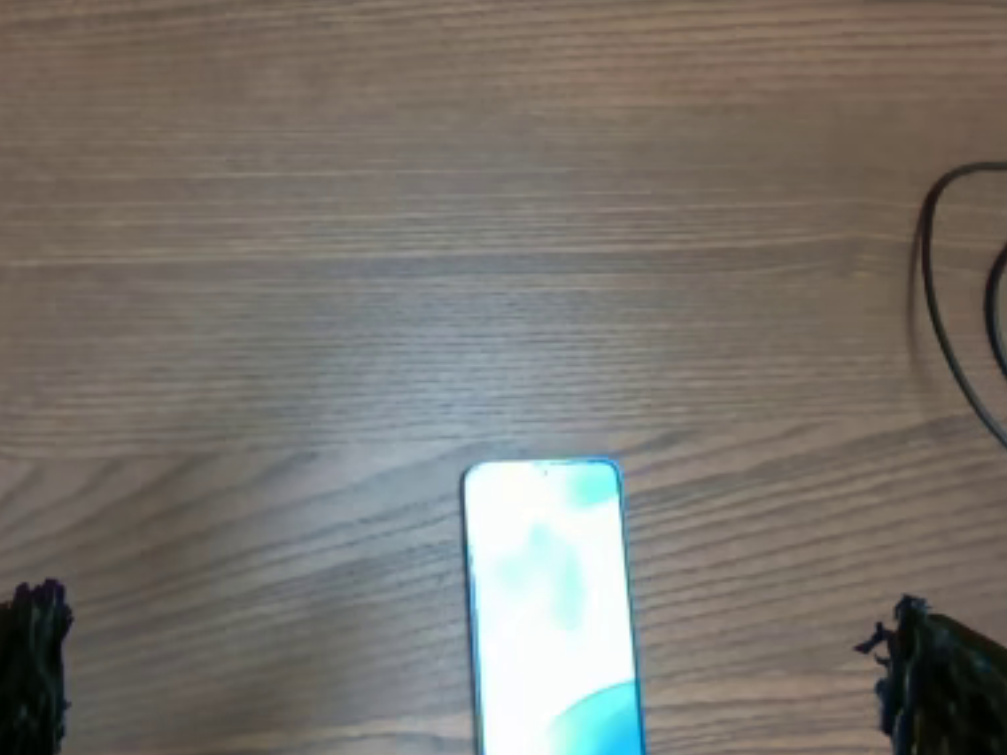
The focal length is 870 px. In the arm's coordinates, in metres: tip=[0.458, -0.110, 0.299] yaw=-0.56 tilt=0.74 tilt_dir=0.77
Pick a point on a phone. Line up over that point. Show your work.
Phone: pixel (561, 729)
Spot straight below the gripper: (329, 589)
Gap right in the image ≈ 0.104 m
Gap up in the image ≈ -0.059 m
Image right, in the arm's axes = (cos(yaw), sin(yaw)) = (cos(-0.56), sin(-0.56)) = (0.847, -0.531)
Image up, in the arm's axes = (-sin(yaw), cos(yaw)) = (0.531, 0.847)
Move = gap right · image right + gap up · image up = 0.104 · (0.847, -0.531) + (-0.059) · (0.531, 0.847) = (0.057, -0.105) m
Goal = tip + move = (0.458, -0.110) + (0.057, -0.105) = (0.515, -0.215) m
Distance to move = √(0.057² + (-0.105)²) = 0.119 m
Lined up already (within 0.02 m)? 0.119 ≥ 0.02, so no
